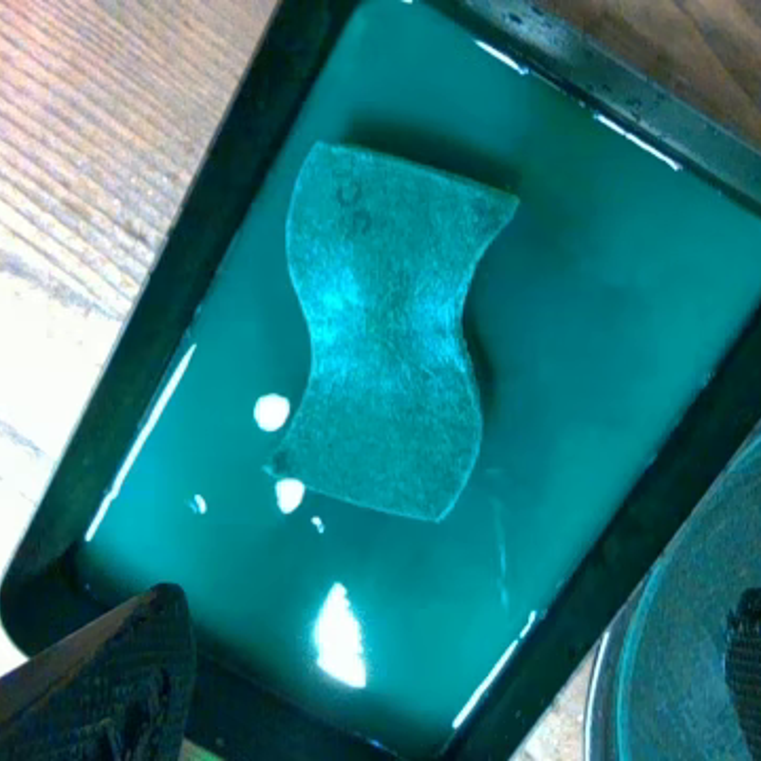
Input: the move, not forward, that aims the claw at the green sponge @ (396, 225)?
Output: left 1.9 cm and up 2.2 cm
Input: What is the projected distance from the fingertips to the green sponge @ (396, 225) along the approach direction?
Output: 14.3 cm
